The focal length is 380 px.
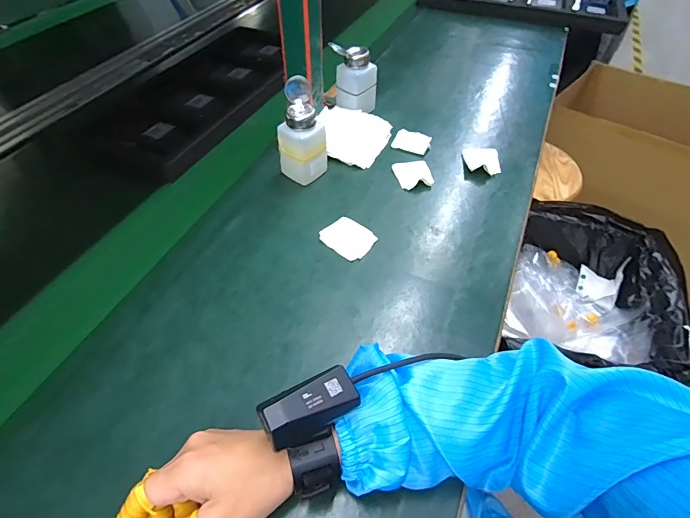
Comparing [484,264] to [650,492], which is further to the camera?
[484,264]

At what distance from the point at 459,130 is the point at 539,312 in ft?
1.067

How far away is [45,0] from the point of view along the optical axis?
1578 millimetres

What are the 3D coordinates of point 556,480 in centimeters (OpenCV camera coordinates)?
(13.9, 14.6, 26.2)

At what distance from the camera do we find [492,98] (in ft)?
2.346

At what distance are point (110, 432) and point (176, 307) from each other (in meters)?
0.130

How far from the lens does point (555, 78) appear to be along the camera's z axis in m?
0.761

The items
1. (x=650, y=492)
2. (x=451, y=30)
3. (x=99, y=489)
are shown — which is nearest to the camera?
(x=650, y=492)

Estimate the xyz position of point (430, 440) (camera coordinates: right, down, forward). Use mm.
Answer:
(64, 136, 294)

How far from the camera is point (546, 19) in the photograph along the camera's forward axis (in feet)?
2.987

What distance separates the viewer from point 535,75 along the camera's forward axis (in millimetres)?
771

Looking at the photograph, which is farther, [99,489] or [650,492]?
[99,489]

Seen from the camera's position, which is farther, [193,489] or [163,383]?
[163,383]

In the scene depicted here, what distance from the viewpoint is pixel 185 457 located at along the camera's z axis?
266mm

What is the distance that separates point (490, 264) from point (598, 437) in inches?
9.50

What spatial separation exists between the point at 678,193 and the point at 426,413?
1.171 metres

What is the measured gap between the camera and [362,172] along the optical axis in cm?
57.1

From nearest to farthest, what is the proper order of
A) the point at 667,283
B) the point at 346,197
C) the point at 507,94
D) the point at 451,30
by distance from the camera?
the point at 346,197, the point at 667,283, the point at 507,94, the point at 451,30

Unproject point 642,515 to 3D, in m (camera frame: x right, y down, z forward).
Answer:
(0.157, 0.136, 0.214)

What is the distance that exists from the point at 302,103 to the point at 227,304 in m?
0.274

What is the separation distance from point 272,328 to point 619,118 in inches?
57.10

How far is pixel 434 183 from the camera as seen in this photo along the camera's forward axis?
1.821 ft

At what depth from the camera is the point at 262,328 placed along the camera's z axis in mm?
404
